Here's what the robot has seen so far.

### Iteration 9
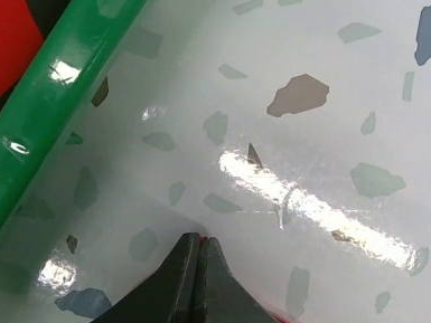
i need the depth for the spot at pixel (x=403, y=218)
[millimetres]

The depth is 158 millimeters.

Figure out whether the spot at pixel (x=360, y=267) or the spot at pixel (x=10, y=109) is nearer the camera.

The spot at pixel (x=10, y=109), it seems.

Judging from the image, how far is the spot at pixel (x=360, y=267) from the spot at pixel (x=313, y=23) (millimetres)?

That's roughly 89 millimeters.

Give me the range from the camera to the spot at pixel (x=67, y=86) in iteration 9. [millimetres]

I'd estimate 86 millimeters.


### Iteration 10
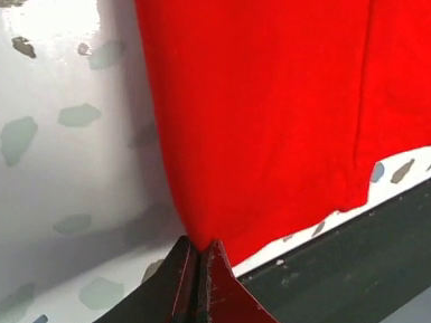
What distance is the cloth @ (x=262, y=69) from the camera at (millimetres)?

The camera is 142 millimeters from the cloth @ (x=262, y=69).


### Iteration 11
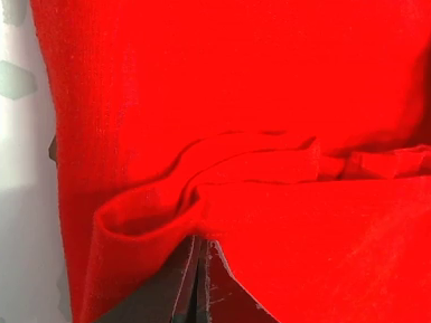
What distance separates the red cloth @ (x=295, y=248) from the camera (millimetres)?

186 millimeters from the camera.

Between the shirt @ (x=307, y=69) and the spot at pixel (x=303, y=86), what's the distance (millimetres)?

6 millimeters

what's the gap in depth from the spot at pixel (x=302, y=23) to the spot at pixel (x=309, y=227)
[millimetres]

Around 25 millimeters, I think.

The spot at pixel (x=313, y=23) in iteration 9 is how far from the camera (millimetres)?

The camera is 151 millimeters from the spot at pixel (x=313, y=23) in iteration 9.

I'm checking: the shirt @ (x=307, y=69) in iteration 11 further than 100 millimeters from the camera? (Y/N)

Y

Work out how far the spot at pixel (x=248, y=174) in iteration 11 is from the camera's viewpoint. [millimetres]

Estimated at 157 millimeters.

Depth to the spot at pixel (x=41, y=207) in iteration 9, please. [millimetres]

Somewhere near 148 millimeters.

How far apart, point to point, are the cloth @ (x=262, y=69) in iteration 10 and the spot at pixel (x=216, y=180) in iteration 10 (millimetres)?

Estimated: 39 millimeters.

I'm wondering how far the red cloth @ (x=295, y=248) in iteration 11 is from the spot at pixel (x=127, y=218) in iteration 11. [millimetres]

Approximately 88 millimeters.

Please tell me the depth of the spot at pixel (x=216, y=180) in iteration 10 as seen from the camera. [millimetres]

Somewhere near 147 millimeters.

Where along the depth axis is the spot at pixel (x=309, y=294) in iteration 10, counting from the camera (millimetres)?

Depth: 235 millimeters.

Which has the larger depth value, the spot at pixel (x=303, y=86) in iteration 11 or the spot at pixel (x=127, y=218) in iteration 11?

The spot at pixel (x=303, y=86) in iteration 11 lies farther out.

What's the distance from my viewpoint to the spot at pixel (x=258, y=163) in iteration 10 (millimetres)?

I'd estimate 157 millimeters.

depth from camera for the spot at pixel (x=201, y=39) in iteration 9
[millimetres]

Somewhere near 149 millimeters.

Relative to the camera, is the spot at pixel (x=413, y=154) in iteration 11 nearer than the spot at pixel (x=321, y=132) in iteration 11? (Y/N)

N

